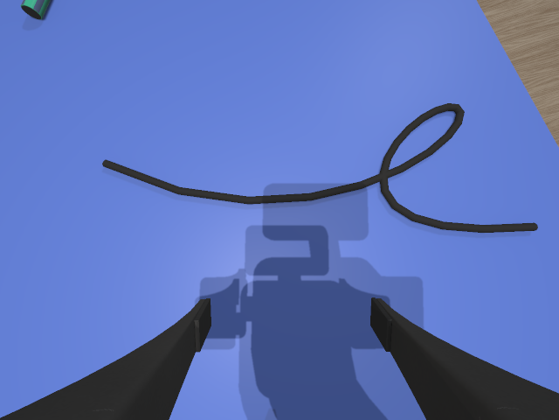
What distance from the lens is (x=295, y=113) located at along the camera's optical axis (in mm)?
230

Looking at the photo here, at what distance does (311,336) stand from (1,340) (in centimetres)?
21.5

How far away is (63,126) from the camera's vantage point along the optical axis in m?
0.228

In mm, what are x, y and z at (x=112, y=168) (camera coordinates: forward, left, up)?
(216, 127, 31)

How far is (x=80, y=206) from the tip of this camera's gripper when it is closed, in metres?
0.187

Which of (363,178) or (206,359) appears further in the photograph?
(363,178)

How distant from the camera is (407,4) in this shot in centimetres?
24.9

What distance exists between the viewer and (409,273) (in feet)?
0.677

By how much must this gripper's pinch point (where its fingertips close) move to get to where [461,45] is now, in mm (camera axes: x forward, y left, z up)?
(121, -149, 182)

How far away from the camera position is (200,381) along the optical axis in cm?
19.3

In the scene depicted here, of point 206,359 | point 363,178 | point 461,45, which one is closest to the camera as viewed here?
point 206,359

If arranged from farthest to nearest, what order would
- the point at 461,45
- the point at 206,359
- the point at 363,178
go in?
1. the point at 461,45
2. the point at 363,178
3. the point at 206,359

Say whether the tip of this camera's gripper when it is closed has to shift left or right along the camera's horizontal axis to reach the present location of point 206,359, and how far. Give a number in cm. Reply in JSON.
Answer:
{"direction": "left", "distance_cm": 5.5}

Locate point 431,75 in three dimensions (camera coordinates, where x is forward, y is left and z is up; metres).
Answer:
(0.236, -0.126, 0.111)

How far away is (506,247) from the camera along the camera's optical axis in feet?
0.688

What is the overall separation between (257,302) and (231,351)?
36 millimetres

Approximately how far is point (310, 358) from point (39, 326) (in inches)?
7.48

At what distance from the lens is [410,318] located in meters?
0.200

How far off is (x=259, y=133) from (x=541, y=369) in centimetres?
25.9

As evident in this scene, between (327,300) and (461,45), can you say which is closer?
(327,300)

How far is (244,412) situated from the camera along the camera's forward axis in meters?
0.189

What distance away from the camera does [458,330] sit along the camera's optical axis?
199 millimetres

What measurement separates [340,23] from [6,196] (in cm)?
30.2

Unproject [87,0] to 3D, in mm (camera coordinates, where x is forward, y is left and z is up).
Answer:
(250, 168, 183)

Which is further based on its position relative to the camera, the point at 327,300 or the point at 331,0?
the point at 331,0

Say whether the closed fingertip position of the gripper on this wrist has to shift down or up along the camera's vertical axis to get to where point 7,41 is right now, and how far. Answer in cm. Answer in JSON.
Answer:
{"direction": "up", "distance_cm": 18.6}

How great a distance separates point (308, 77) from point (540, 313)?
0.245 metres
